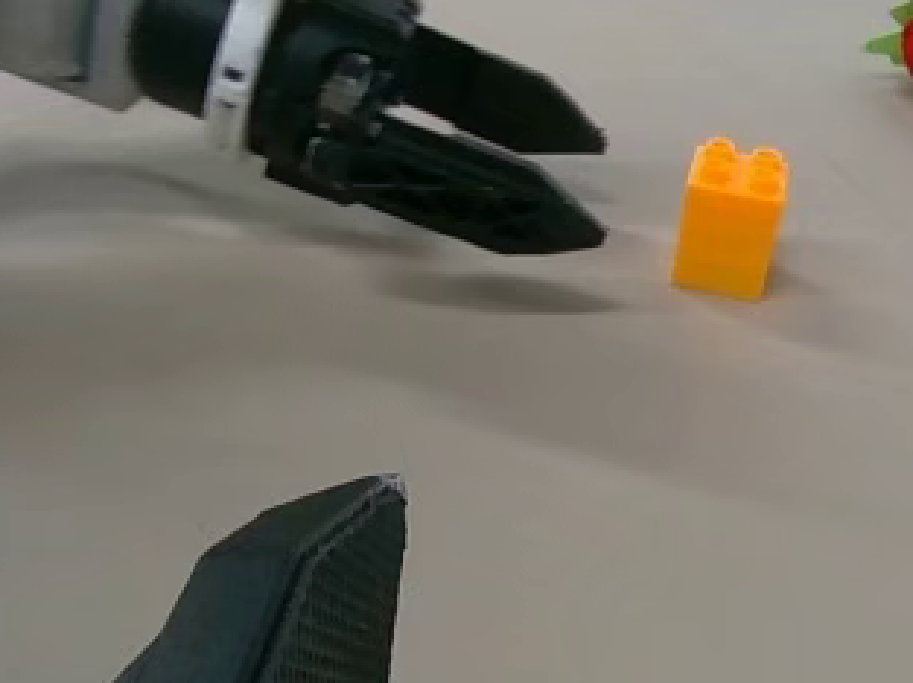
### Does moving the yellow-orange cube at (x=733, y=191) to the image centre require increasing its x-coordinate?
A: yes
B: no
B

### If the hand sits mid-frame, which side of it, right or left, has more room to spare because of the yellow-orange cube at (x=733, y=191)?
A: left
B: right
A

